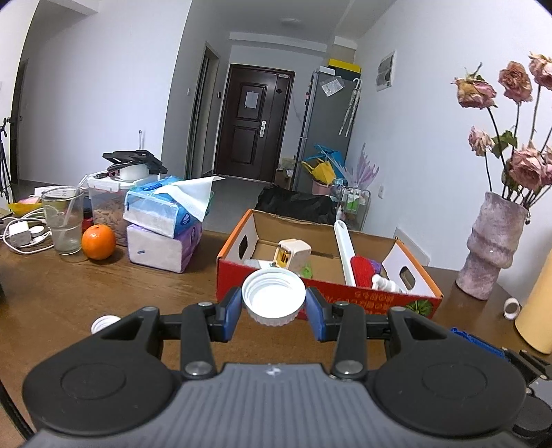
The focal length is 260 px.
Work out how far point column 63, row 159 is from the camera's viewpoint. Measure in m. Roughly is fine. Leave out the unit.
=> 2.34
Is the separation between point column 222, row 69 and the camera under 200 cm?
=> Nope.
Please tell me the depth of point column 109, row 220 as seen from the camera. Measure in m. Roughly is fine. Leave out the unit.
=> 0.41
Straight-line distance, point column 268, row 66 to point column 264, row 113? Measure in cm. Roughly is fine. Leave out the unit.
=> 90
